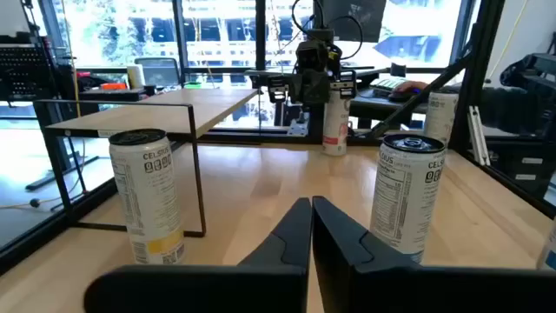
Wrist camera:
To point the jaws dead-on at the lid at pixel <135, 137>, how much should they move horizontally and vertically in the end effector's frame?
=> left 15.9 centimeters, then down 2.2 centimeters
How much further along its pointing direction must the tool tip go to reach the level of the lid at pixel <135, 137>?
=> approx. 18.0 centimeters
